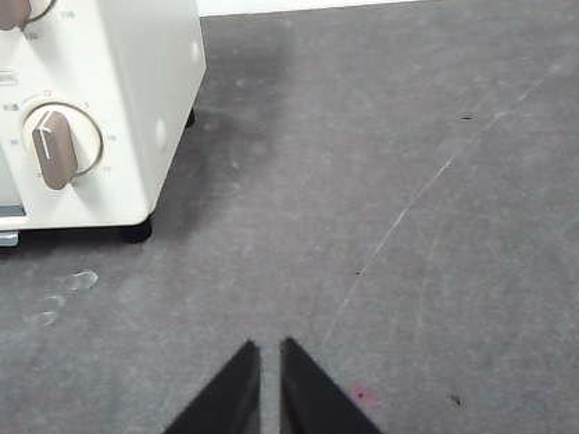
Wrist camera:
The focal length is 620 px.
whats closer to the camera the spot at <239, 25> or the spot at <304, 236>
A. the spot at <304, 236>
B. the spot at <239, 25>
A
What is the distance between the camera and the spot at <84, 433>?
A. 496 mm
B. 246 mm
B
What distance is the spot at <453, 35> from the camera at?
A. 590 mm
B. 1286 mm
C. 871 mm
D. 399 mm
A
